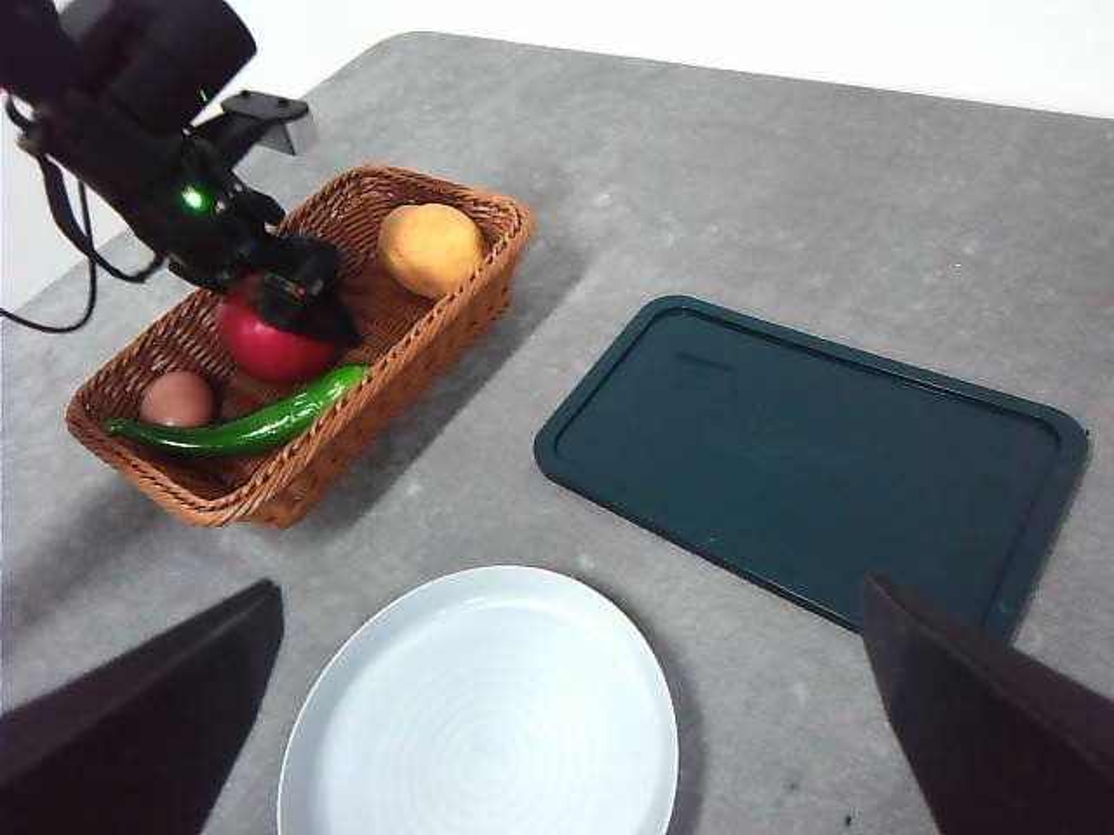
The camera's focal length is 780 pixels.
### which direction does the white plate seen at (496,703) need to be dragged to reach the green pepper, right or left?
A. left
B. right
A.

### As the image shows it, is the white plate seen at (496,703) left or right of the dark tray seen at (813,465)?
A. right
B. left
B.

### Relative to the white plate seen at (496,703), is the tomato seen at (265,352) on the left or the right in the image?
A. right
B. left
B.

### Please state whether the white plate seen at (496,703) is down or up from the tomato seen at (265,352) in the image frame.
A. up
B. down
B.

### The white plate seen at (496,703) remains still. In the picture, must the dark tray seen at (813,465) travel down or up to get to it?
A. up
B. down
B.

